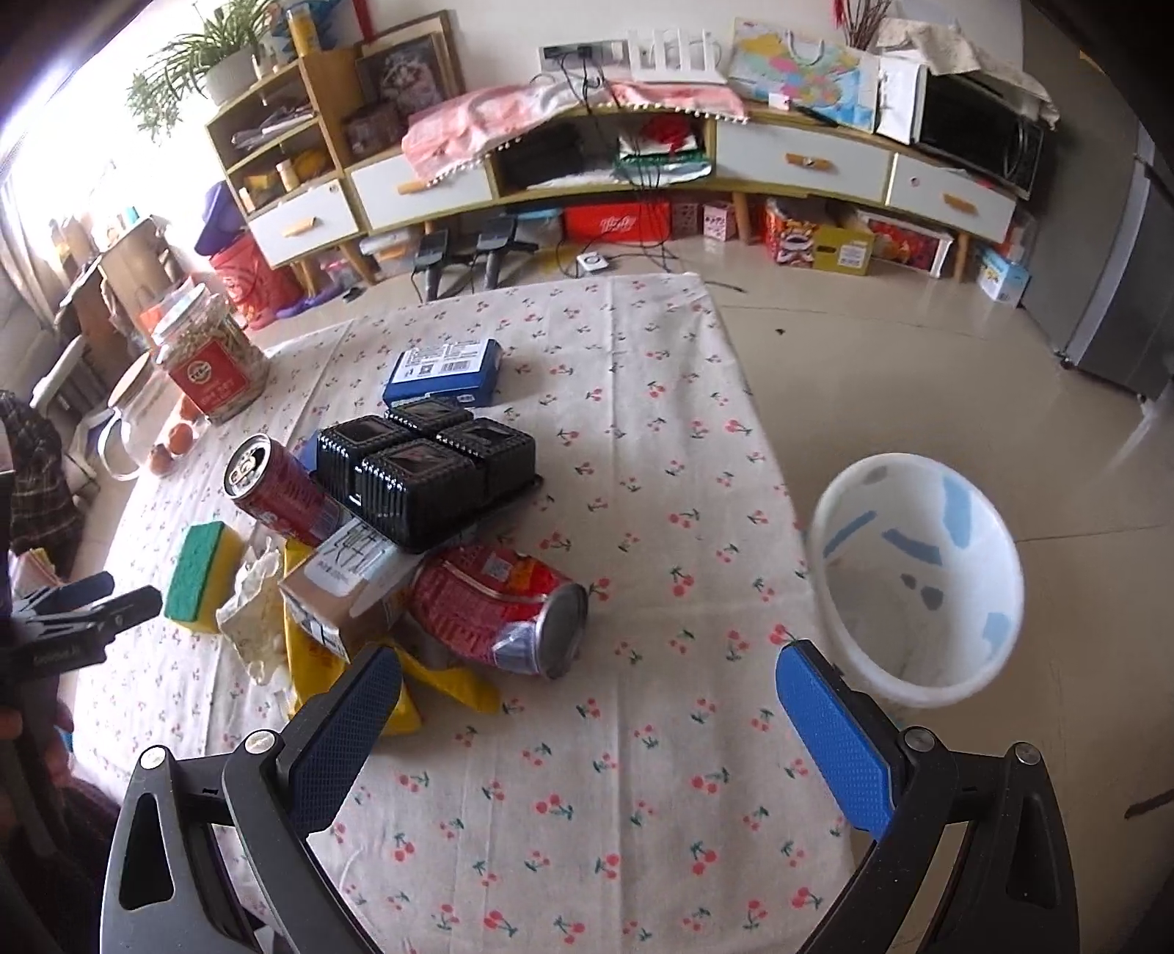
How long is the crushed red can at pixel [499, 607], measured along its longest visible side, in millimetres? approx. 90 mm
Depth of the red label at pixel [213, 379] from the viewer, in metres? approx. 0.350 m
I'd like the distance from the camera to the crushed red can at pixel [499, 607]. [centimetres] approx. 22.1 cm
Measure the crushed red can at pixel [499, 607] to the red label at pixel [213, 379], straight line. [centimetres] approx. 43.5 cm
